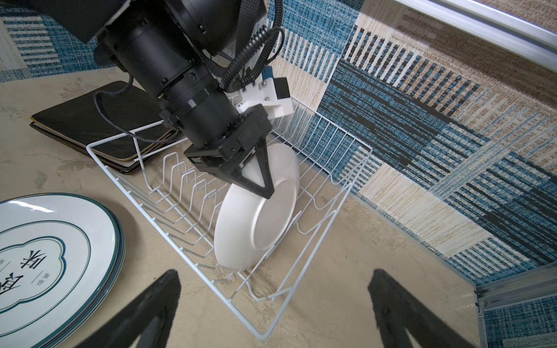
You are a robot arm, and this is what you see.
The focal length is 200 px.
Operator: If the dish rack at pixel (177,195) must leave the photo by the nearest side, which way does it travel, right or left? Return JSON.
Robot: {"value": "left"}
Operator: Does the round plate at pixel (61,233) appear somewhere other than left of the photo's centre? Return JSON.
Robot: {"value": "no"}
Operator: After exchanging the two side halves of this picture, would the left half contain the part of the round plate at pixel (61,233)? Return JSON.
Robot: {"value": "no"}
